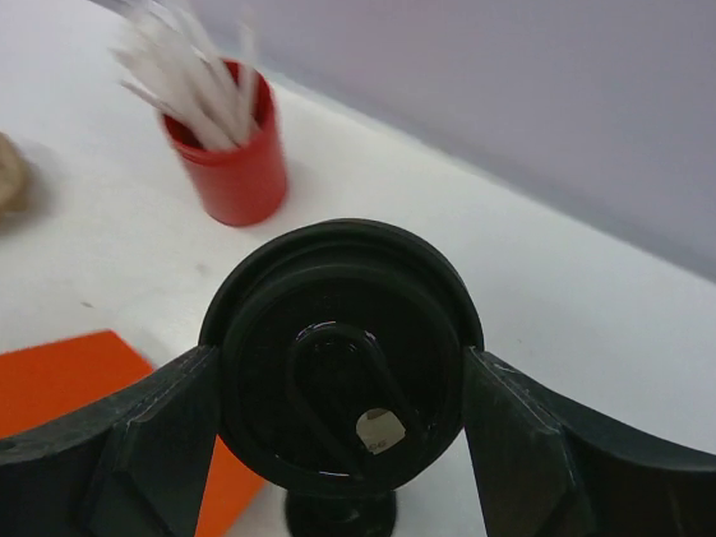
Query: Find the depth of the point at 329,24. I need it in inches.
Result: Roughly 21 inches.
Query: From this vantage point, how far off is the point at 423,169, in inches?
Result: Roughly 24 inches from the viewpoint.
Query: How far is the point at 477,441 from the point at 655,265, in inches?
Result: About 21 inches.
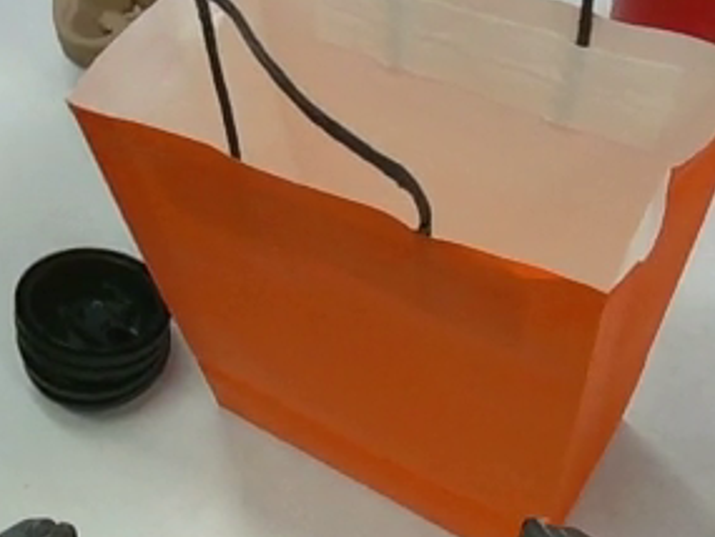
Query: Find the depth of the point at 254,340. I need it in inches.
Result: Roughly 18 inches.
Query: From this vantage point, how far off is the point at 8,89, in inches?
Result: Roughly 30 inches from the viewpoint.
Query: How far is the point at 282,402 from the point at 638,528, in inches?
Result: About 8 inches.
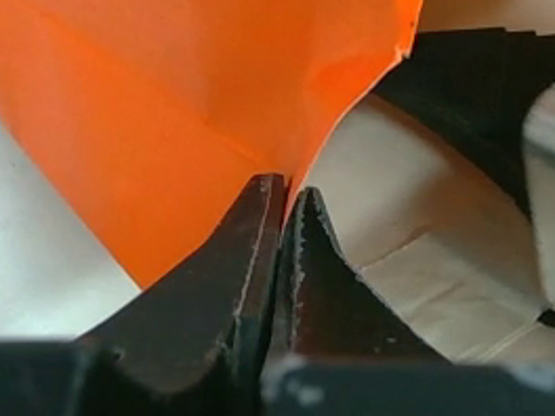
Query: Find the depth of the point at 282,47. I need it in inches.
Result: Roughly 5 inches.
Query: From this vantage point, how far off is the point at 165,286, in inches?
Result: Roughly 4 inches from the viewpoint.
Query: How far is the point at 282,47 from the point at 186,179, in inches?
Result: About 2 inches.
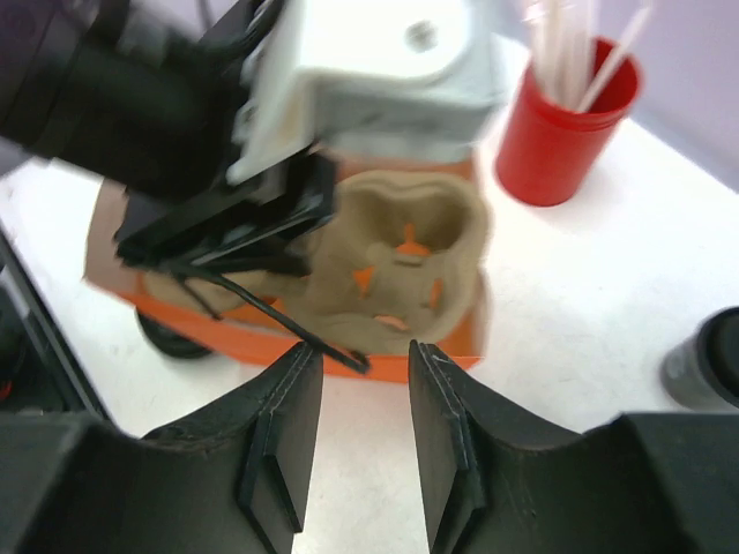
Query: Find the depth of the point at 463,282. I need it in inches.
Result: Roughly 8 inches.
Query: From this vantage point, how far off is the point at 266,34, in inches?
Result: Roughly 5 inches from the viewpoint.
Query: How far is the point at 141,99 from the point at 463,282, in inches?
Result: About 6 inches.
